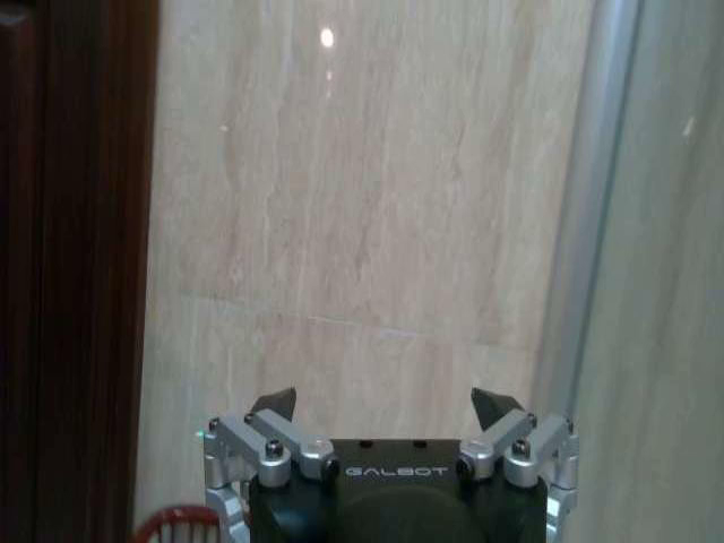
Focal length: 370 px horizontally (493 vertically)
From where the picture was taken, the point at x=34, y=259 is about 51.3 centimetres away.
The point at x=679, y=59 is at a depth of 44.3 centimetres.
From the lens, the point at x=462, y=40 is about 43.4 centimetres away.
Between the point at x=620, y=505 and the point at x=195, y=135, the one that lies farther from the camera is the point at x=620, y=505.
